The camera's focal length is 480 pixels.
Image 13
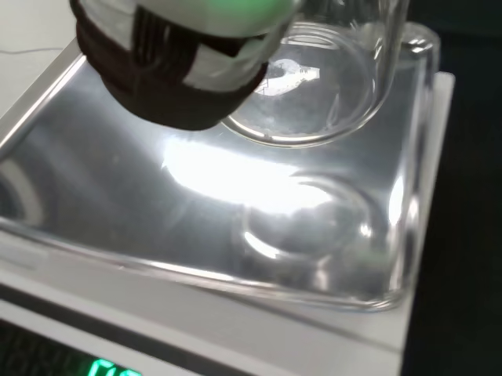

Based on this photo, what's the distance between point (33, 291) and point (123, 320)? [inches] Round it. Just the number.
2
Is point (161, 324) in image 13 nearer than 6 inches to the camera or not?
no
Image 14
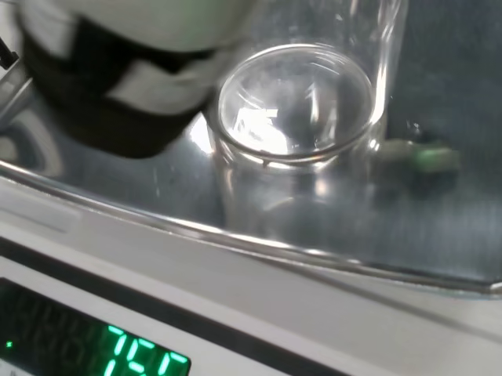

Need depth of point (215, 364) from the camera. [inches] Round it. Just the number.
7
